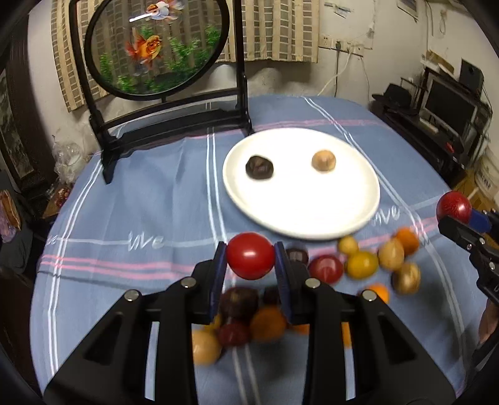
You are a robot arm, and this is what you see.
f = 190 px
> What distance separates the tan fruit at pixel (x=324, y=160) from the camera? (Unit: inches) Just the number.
12.1
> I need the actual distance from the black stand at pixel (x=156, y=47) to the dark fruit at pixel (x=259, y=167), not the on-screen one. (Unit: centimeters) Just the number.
31.6
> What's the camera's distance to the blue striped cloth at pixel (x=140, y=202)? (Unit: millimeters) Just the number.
289
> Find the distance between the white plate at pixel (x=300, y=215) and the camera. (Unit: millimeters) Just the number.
262
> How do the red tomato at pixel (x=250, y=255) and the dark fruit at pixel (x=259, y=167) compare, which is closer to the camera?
red tomato
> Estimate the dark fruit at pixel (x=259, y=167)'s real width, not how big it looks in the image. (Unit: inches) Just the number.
1.7
